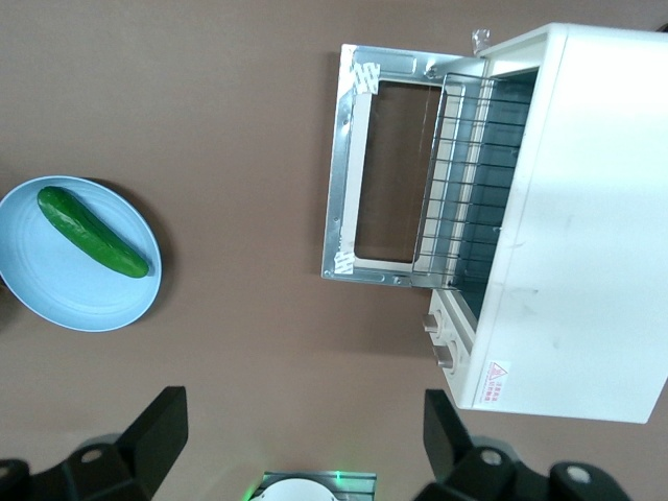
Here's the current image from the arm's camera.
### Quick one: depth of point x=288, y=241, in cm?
56.7

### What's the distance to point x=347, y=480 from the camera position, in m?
0.721

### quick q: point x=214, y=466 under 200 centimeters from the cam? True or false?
true

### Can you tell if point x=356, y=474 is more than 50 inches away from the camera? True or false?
false

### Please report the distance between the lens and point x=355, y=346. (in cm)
62.5

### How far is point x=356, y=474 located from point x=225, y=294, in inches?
16.1

